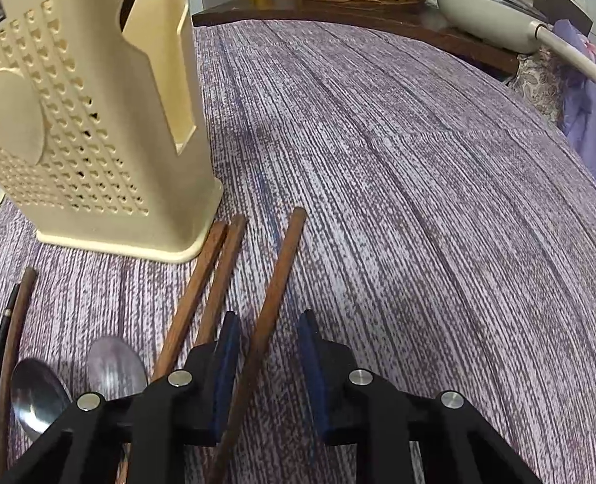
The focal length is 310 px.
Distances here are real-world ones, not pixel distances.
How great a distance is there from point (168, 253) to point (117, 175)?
0.054 metres

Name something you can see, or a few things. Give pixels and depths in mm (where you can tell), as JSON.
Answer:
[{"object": "single brown chopstick", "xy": [282, 264], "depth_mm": 145}, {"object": "white pan", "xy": [492, 10]}, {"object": "cream perforated utensil holder", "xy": [68, 120], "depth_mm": 78}]

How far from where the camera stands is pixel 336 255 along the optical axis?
0.151 metres

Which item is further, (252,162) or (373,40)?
(373,40)

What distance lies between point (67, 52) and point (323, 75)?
0.269 m

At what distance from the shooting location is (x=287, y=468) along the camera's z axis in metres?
0.092

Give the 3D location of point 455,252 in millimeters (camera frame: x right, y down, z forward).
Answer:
(87, 5, 152)

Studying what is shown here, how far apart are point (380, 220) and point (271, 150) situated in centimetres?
8.8

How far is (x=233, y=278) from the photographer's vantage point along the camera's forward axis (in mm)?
143

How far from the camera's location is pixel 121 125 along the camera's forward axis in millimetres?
82

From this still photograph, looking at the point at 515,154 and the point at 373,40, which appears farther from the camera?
the point at 373,40

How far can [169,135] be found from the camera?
0.341ft

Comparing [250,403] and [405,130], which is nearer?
[250,403]

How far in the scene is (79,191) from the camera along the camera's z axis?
111mm

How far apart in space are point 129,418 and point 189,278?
0.090 metres

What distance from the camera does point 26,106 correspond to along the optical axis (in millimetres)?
69

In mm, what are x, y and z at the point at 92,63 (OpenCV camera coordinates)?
(-57, -51, 61)

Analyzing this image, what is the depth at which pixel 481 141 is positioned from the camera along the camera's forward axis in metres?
0.218
